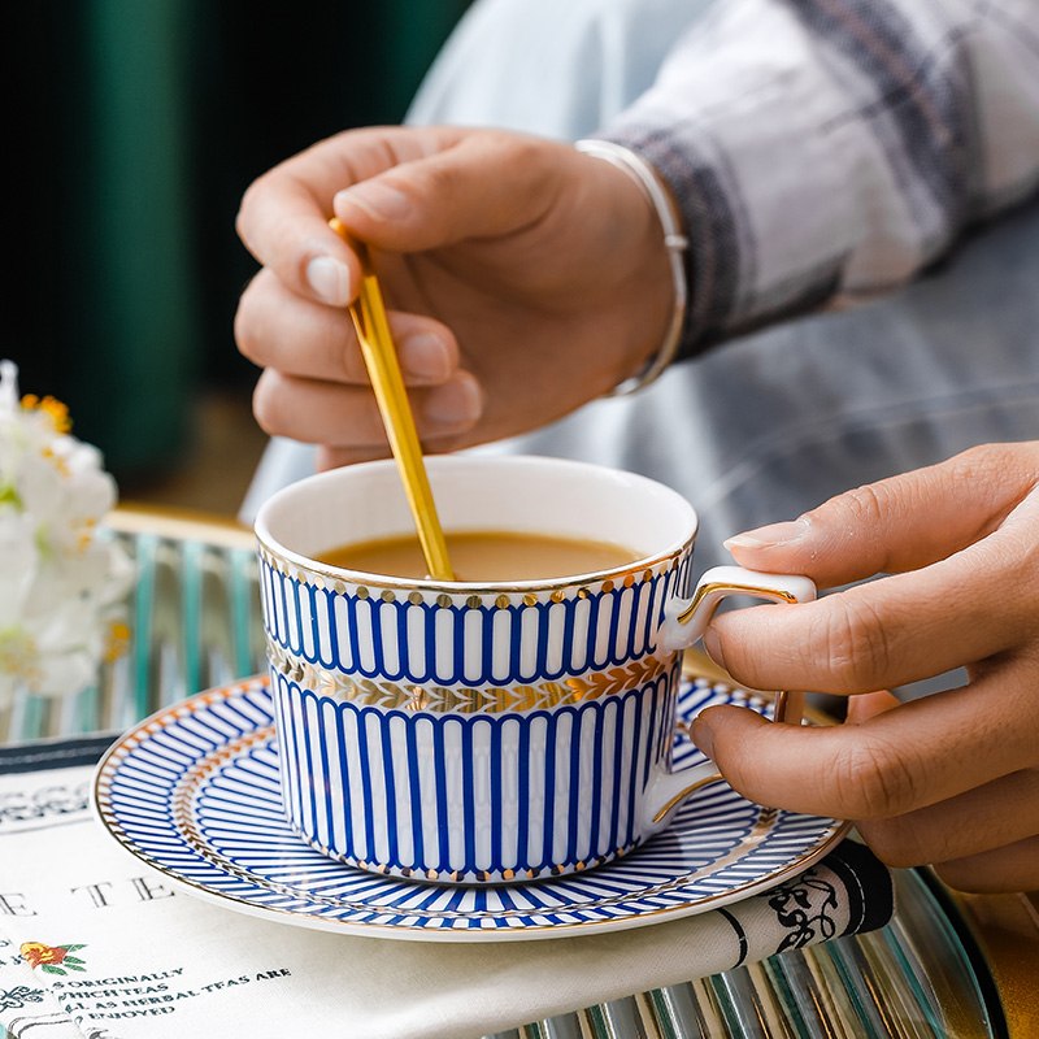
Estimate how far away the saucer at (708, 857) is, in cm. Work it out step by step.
Endpoints: (101, 824), (842, 824)
Actual span: about 13.8 cm
Apparent span = 842 - 101 = 741 px
Focal length: about 3520 px
Distance = focal length * actual span / apparent span = 3520 * 13.8 / 741 = 65.6 cm
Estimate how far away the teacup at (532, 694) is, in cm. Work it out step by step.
Endpoints: (262, 596), (813, 596)
Actual span: about 10.2 cm
Apparent span = 813 - 262 = 551 px
Distance = focal length * actual span / apparent span = 3520 * 10.2 / 551 = 65.2 cm
